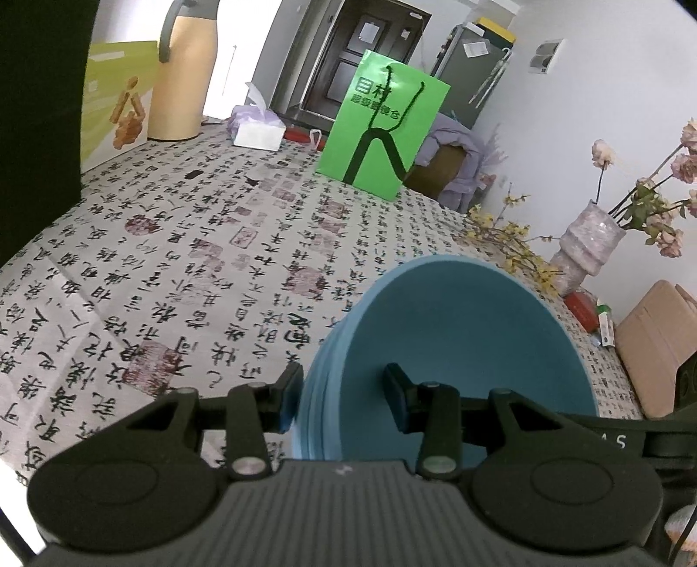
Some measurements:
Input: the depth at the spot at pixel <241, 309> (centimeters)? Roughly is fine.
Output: Looks like 32 centimeters.
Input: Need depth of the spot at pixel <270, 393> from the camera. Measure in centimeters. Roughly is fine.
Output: Depth: 10 centimeters.
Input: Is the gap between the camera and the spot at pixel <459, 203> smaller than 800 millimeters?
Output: no
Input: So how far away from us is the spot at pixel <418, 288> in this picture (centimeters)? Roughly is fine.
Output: Estimated at 16 centimeters.
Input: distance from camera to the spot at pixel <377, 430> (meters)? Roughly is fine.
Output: I'd say 0.16 meters.
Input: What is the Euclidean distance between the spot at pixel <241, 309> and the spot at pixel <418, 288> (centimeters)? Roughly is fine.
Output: It's about 22 centimeters.
